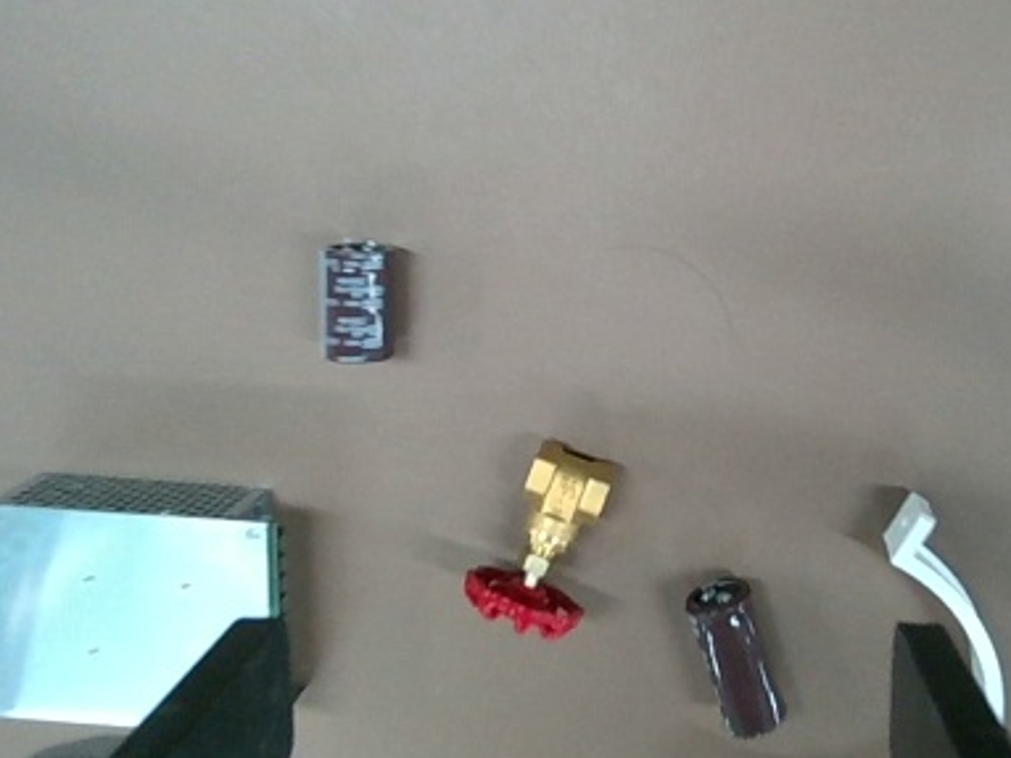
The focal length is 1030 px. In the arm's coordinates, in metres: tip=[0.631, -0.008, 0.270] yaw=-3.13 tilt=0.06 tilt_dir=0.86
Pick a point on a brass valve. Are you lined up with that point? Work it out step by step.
Brass valve: pixel (568, 484)
Going straight down, the gripper lands at: (657, 351)
Offset right in the image ≈ -0.038 m
Offset up in the image ≈ -0.053 m
Image right, in the arm's axes = (cos(yaw), sin(yaw)) = (cos(-3.13), sin(-3.13)) = (-1.000, -0.012)
Image up, in the arm's axes = (-sin(yaw), cos(yaw)) = (0.012, -1.000)
Move = offset right × image right + offset up × image up = -0.038 × (-1.000, -0.012) + (-0.053) × (0.012, -1.000) = (0.037, 0.053) m
Goal = tip + move = (0.631, -0.008) + (0.037, 0.053) = (0.668, 0.045) m
Distance to move = √(0.037² + 0.053²) = 0.065 m
Lined up (within 0.02 m)? 0.065 ≥ 0.02, so no
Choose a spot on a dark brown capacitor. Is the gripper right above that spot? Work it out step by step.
Dark brown capacitor: pixel (719, 608)
Going straight down, the gripper lands at: (657, 351)
Offset right in the image ≈ 0.025 m
Offset up in the image ≈ -0.108 m
Image right, in the arm's axes = (cos(yaw), sin(yaw)) = (cos(-3.13), sin(-3.13)) = (-1.000, -0.012)
Image up, in the arm's axes = (-sin(yaw), cos(yaw)) = (0.012, -1.000)
Move = offset right × image right + offset up × image up = 0.025 × (-1.000, -0.012) + (-0.108) × (0.012, -1.000) = (-0.026, 0.108) m
Goal = tip + move = (0.631, -0.008) + (-0.026, 0.108) = (0.605, 0.100) m
Distance to move = √((-0.026)² + 0.108²) = 0.111 m
Lined up (within 0.02 m)? 0.111 ≥ 0.02, so no
